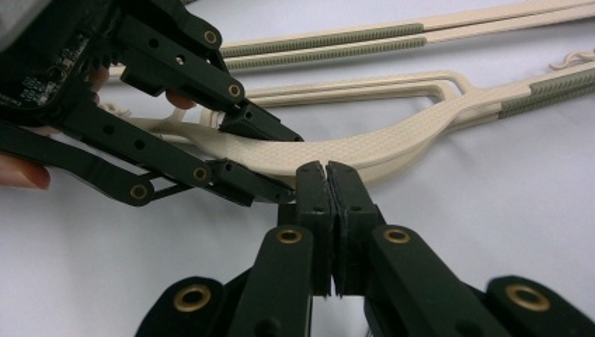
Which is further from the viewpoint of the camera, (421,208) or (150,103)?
(150,103)

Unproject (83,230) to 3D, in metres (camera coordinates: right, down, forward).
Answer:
(-0.122, 0.036, 0.172)

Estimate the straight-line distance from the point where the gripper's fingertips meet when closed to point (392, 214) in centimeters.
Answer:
6.2

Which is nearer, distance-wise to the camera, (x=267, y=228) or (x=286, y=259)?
(x=286, y=259)

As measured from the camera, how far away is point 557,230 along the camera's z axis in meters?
0.144

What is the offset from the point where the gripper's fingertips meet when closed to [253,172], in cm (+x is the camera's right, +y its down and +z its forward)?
(-2.6, -0.5, 0.6)

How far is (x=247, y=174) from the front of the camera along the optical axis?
0.113m

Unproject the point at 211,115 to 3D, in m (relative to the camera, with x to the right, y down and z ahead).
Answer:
(-0.056, -0.034, 0.198)

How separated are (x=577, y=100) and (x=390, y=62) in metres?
0.110

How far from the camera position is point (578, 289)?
0.430 ft

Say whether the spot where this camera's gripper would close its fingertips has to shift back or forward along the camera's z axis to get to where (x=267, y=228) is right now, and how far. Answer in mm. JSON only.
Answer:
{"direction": "forward", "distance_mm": 48}

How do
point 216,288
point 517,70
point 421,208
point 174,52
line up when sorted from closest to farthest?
point 216,288 → point 174,52 → point 421,208 → point 517,70

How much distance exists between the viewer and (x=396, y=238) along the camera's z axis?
0.231 feet

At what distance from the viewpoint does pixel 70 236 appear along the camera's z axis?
0.172 m

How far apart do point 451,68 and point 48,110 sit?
0.702 feet

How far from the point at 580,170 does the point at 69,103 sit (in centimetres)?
23.0

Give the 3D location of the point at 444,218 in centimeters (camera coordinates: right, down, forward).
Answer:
(7.4, 2.5, 15.3)

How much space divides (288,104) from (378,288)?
0.149 metres

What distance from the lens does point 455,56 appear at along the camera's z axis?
0.670 ft

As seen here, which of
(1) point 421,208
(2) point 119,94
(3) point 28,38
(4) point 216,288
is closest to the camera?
(4) point 216,288

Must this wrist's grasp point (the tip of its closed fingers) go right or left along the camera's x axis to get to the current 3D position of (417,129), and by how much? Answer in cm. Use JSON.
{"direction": "right", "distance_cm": 3.8}

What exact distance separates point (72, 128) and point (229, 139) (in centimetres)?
5.4

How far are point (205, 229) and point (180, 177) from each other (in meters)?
0.058

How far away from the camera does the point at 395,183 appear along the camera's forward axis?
16.5 centimetres

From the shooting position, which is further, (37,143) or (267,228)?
(267,228)

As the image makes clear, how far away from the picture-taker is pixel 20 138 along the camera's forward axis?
9.3 centimetres

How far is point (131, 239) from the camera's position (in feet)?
0.546
